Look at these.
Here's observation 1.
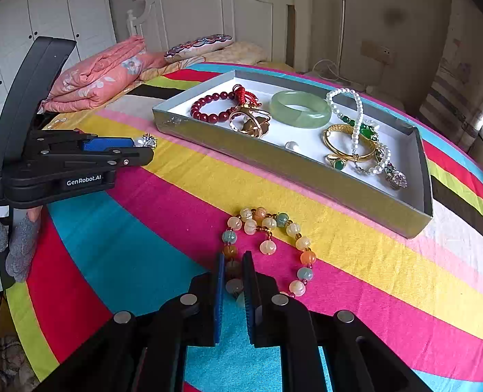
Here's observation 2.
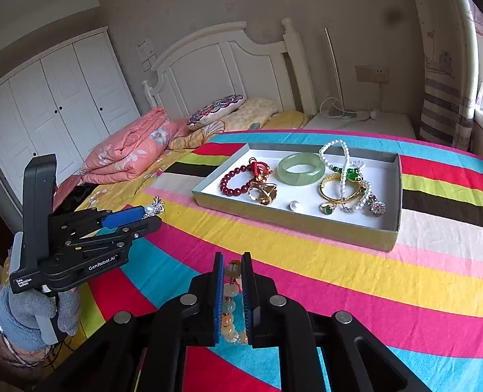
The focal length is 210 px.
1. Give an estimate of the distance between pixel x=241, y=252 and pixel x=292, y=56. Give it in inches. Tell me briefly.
43.2 in or so.
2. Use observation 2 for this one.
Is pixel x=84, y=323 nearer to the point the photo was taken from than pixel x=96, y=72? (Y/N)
Y
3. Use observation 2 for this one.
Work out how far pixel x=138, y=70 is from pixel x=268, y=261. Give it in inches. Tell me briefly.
90.5 in or so.
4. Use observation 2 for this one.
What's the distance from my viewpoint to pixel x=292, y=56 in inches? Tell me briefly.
Looks like 36.7 in.
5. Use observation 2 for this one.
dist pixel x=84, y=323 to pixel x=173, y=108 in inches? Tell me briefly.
Around 73.4 in, point to point.
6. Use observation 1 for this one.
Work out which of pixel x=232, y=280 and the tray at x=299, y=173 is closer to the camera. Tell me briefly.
The closer one is pixel x=232, y=280.
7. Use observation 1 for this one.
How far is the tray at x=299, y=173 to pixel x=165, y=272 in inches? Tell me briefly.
It comes to 4.8 in.
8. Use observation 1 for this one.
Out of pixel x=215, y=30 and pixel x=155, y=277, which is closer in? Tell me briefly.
Pixel x=155, y=277 is closer to the camera.
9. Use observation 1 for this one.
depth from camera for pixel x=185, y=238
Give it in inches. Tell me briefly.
I'd estimate 5.6 in.
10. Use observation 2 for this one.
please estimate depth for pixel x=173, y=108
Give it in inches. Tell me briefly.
Somewhere near 68.4 in.
